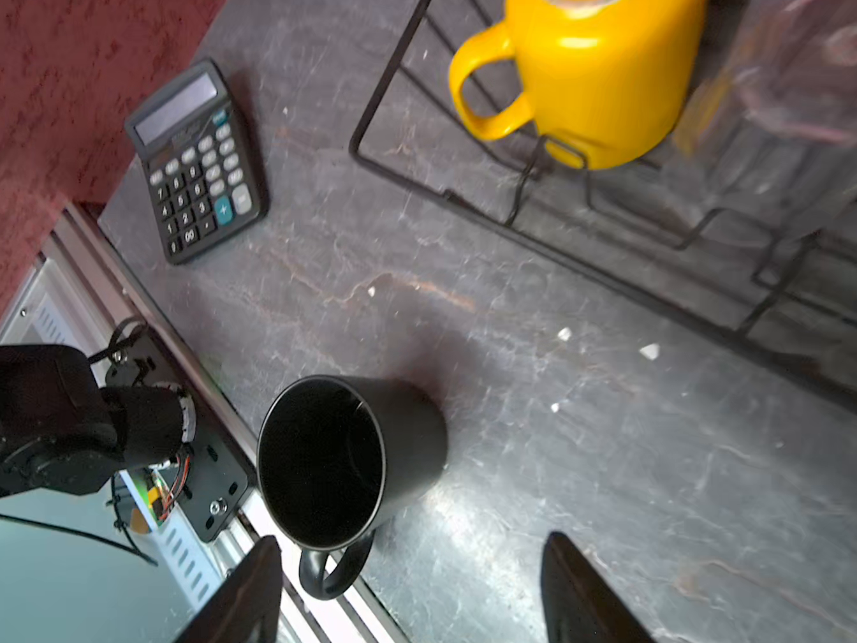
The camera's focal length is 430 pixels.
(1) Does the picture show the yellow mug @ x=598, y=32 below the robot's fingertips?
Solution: No.
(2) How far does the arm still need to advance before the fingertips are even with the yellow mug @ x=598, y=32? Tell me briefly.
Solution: The yellow mug @ x=598, y=32: 135 mm.
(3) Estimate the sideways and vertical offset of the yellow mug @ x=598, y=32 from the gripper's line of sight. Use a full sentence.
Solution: The offset is 74 mm to the right and 106 mm up.
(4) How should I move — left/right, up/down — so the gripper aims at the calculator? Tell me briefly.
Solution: 205 mm to the left and 53 mm up, roughly.
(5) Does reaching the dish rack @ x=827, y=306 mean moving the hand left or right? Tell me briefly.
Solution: The answer is right.
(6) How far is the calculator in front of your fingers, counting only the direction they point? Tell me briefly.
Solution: About 366 mm, forward only.
